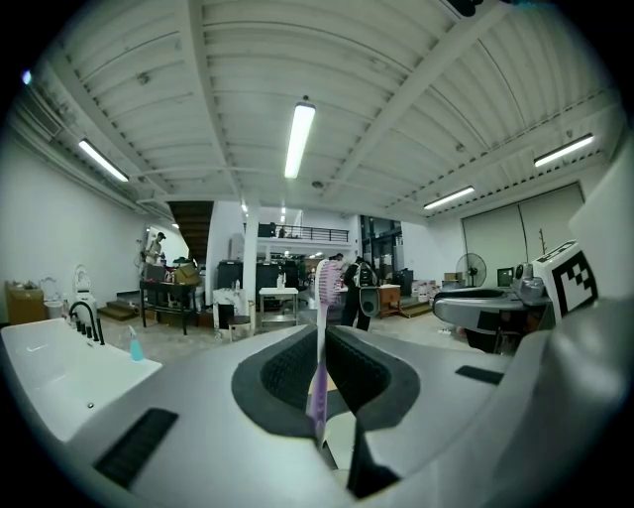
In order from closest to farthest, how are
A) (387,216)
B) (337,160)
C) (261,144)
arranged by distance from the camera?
(261,144) < (337,160) < (387,216)

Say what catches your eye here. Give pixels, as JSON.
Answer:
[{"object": "toothbrush", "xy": [323, 299]}]

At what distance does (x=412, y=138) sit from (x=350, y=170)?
1011mm

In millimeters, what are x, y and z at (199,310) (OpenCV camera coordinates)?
(-2397, 1166, 2441)

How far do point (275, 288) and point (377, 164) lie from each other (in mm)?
2994

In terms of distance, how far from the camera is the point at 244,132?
1520mm

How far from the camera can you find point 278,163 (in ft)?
7.280

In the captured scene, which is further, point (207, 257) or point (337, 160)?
point (207, 257)

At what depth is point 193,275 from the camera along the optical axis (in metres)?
2.630

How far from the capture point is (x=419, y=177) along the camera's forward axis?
7.722 feet

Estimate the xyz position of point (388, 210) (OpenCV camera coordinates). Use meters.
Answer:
(1.960, -1.158, 3.888)

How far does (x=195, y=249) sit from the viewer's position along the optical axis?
3.759 m

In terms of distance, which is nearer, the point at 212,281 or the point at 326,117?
the point at 326,117

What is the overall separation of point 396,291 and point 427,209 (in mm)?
2590

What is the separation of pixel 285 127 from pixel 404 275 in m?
4.882

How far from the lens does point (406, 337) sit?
82.61 inches

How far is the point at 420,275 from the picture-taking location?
4.525 meters

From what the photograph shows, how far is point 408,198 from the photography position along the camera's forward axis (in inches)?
122.52
